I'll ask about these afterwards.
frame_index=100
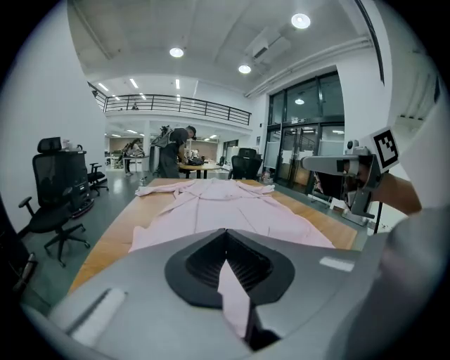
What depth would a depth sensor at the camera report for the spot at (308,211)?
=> 0.52 meters
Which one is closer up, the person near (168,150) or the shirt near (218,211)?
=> the shirt
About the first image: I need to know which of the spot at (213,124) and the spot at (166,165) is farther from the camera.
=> the spot at (213,124)
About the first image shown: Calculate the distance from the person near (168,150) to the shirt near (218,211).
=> 1.42 meters
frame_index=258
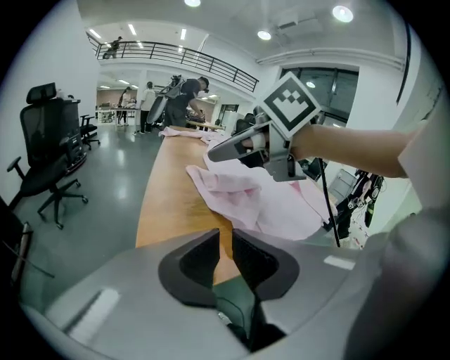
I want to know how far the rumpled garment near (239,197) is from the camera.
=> 0.24 meters
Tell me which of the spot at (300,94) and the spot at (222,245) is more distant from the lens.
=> the spot at (222,245)
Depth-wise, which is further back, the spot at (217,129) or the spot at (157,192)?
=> the spot at (217,129)
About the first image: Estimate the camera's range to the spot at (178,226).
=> 0.32 meters
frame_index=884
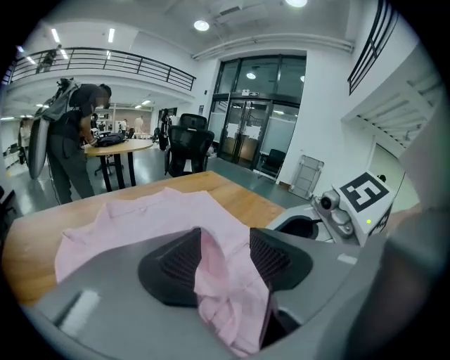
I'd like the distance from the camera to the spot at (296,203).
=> 2.28 meters
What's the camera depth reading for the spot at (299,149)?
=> 2.55 meters
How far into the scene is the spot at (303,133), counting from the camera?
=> 2.40 meters
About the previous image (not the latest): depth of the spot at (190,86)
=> 1.15 meters
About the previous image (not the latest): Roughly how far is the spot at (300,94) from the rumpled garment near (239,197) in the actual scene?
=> 0.22 meters
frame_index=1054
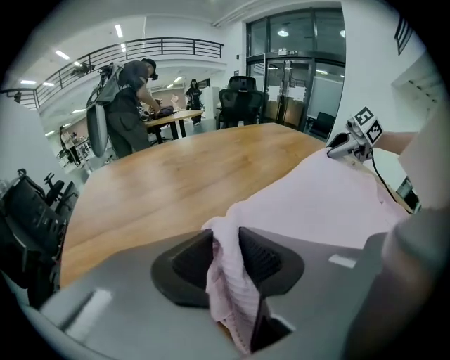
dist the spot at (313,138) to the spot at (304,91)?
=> 3.55 meters
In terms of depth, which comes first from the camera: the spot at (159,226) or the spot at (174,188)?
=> the spot at (159,226)
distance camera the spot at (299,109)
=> 2.61 meters
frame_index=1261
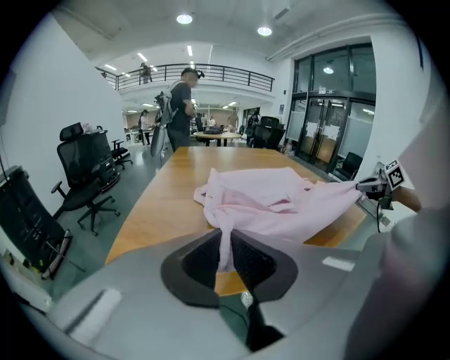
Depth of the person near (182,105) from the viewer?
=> 1.04 meters
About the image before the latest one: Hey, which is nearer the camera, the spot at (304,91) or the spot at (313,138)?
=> the spot at (313,138)
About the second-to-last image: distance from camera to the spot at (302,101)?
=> 2.40 meters
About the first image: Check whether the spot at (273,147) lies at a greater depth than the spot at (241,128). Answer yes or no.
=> no
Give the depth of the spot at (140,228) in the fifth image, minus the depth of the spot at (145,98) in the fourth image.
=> -0.43 meters
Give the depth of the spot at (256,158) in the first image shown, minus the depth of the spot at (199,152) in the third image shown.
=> 0.46 meters
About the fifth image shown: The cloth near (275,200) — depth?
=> 0.32 meters
